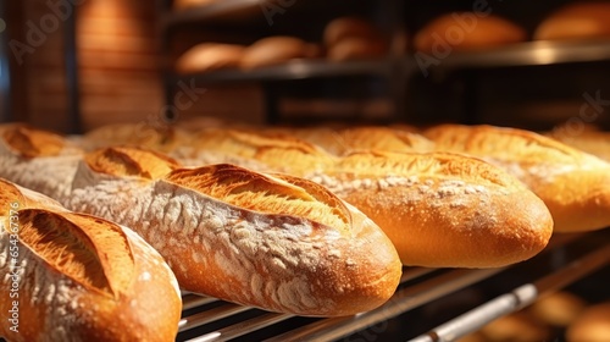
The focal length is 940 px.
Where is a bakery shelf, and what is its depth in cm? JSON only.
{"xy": [293, 72], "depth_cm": 185.6}
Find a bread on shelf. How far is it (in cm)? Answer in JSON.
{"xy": [245, 233], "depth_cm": 71.3}
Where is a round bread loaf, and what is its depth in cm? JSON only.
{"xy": [467, 32], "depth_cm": 151.1}
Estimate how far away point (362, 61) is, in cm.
166.3
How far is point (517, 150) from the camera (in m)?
0.959
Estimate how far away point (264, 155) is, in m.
0.972
